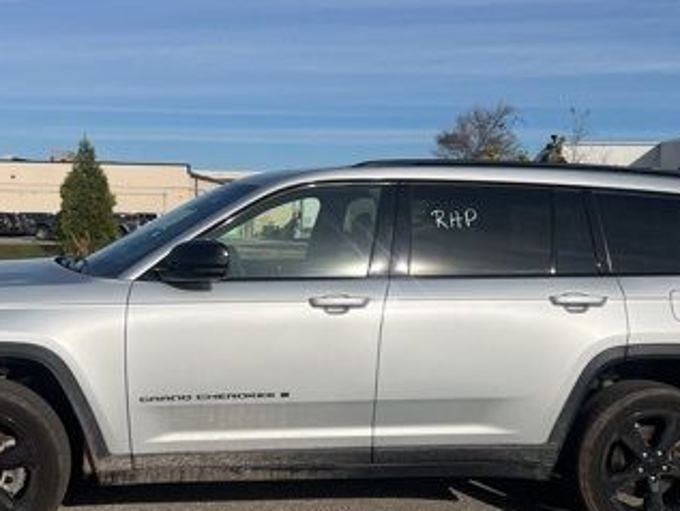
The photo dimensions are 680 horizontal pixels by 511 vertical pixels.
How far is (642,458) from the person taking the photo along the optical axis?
5307mm

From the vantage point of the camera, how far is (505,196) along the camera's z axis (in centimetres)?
540

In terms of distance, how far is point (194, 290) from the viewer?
4.91 metres

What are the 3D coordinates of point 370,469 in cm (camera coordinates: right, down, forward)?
(14, 103, 514)

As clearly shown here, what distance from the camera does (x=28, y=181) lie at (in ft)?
225

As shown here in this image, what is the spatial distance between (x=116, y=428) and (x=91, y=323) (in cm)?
50

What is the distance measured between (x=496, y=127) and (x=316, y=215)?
32914 millimetres

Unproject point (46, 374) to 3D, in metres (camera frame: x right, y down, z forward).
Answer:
(-1.37, 0.56, 4.93)

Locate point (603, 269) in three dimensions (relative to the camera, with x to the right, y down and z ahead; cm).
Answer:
(131, 7, 539)

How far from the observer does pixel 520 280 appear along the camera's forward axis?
17.2ft

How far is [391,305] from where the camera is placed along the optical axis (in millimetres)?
5031

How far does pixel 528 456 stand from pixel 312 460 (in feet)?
3.53

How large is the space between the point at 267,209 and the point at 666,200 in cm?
206

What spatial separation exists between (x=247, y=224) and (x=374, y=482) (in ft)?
6.53

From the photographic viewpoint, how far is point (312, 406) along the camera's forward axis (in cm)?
499

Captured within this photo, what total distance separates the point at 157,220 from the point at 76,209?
23.0 metres

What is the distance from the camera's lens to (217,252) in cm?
478

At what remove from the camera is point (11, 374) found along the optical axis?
16.4ft
